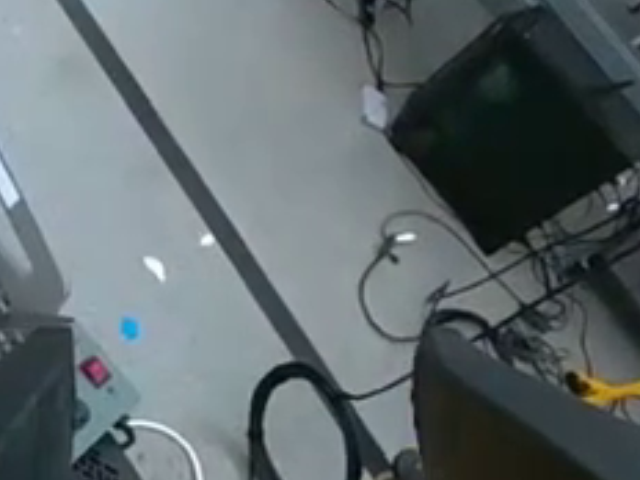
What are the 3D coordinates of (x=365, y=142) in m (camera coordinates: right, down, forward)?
(0.112, -0.269, 2.482)

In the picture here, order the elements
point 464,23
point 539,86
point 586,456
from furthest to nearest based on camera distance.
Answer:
1. point 464,23
2. point 539,86
3. point 586,456

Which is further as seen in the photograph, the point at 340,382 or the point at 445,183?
the point at 445,183

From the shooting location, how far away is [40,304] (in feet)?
1.481

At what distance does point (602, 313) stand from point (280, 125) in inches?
44.18

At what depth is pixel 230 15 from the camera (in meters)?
2.397

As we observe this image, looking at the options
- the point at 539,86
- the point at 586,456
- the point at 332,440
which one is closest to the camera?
the point at 586,456

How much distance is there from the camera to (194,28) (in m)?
2.264

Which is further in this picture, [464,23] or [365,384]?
[464,23]

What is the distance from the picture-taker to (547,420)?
8.4 centimetres

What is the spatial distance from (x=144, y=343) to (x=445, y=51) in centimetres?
165.9

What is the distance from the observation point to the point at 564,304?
2632 mm

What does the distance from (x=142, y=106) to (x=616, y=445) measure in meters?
2.011

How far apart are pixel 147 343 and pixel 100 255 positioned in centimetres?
20.1

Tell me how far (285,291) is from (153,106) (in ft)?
1.718

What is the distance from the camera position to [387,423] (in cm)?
200.1

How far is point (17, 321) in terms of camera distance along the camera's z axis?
461mm

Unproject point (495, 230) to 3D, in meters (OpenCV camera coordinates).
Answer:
(0.455, -0.029, 2.522)

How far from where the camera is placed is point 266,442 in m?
1.728

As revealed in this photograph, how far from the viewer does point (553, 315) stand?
8.463 ft

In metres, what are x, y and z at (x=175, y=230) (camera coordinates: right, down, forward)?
(-0.315, -0.021, 1.892)

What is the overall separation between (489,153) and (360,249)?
1.518ft
